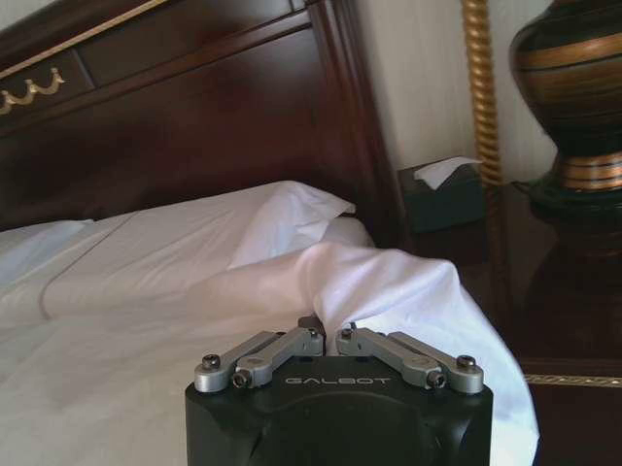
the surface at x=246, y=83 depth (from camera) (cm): 77.9
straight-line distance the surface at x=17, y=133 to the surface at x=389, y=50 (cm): 98.7
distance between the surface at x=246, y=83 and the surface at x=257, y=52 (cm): 6.5
